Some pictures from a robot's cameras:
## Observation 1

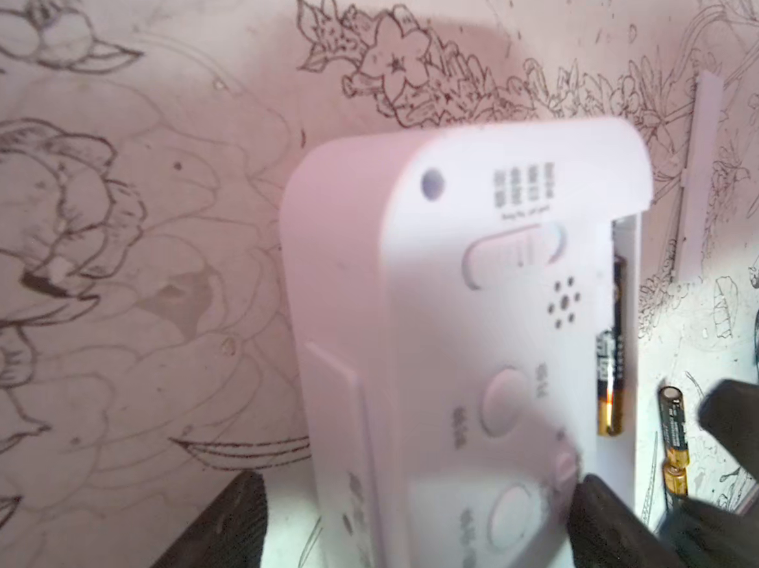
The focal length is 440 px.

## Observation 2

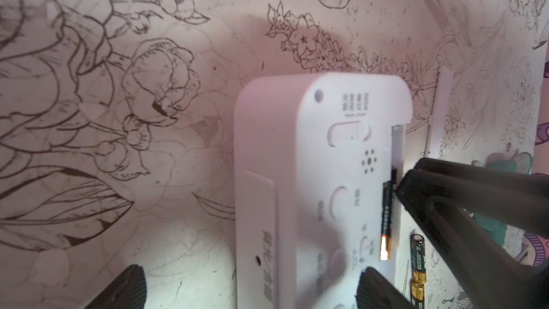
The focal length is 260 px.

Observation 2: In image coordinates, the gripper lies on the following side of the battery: left.
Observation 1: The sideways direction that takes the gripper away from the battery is left.
